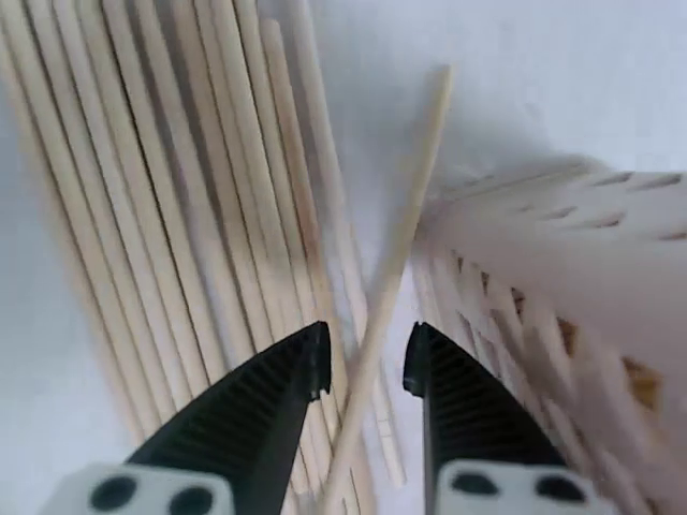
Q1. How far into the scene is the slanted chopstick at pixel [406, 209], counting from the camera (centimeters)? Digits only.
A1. 15.5

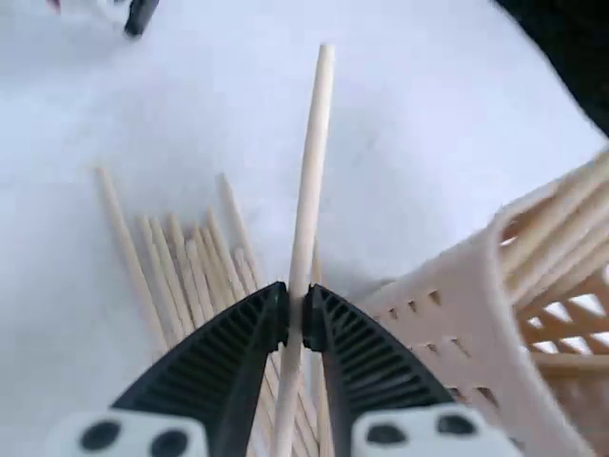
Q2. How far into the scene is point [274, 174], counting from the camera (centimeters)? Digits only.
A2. 28.2

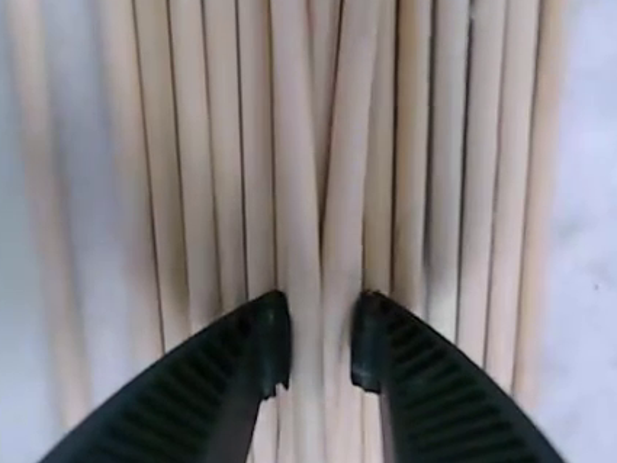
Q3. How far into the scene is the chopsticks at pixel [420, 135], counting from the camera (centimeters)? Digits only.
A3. 12.8

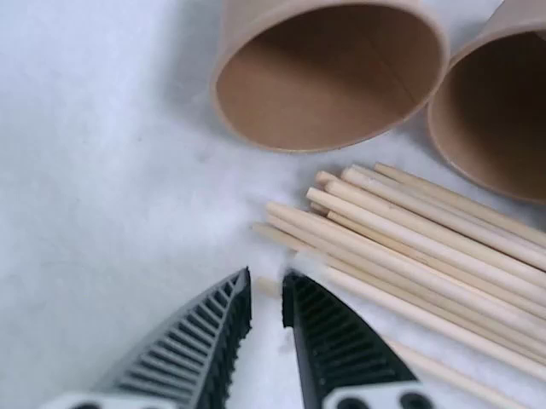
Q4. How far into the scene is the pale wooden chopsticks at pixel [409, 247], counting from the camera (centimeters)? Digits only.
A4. 14.0

